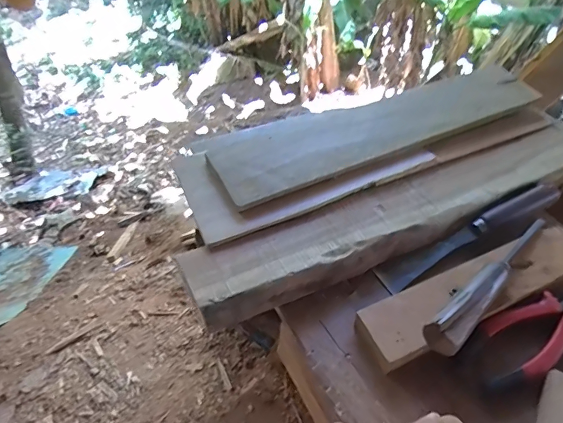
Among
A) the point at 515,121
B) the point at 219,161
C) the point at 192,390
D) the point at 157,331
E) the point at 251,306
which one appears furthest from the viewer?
the point at 157,331

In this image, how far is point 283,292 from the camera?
424 mm

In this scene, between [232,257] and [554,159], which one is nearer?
[232,257]

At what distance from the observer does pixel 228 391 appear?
1.113 metres

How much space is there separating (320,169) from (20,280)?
5.433 feet

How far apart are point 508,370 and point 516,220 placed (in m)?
0.193

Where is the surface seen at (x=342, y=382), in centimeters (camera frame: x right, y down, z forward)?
(5.7, 16.0, 38.4)

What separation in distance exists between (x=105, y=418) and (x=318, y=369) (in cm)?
93.2

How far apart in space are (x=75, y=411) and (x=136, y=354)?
0.209 metres

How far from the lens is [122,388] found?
114.7cm

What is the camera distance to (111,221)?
99.19 inches

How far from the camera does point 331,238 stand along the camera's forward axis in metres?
0.455

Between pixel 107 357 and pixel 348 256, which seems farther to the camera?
pixel 107 357

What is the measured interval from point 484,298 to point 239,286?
0.236m

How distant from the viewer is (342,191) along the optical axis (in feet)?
1.633

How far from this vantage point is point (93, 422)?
1.070 meters

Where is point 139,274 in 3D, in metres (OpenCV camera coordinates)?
(-0.554, 0.247, 1.599)

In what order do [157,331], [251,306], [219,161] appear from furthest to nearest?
1. [157,331]
2. [219,161]
3. [251,306]

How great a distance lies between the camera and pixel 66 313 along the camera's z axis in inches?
56.38

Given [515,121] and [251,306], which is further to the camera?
[515,121]

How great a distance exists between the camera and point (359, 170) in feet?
1.671

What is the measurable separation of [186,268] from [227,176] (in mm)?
127

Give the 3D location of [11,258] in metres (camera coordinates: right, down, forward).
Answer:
(-1.184, 0.205, 1.799)
